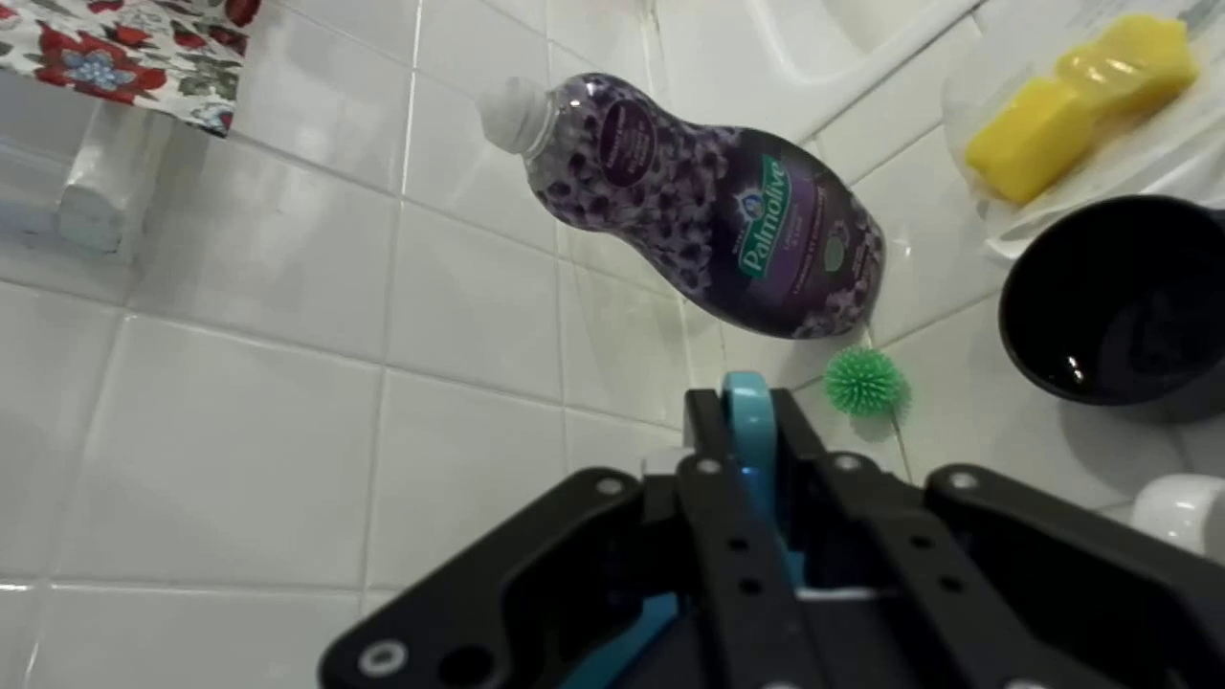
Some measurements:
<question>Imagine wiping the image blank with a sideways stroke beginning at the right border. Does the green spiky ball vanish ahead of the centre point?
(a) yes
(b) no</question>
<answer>a</answer>
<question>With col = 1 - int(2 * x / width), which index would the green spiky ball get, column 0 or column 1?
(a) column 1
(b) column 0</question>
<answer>b</answer>
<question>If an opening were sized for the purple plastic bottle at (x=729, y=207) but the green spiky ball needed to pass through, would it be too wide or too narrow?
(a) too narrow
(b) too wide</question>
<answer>b</answer>
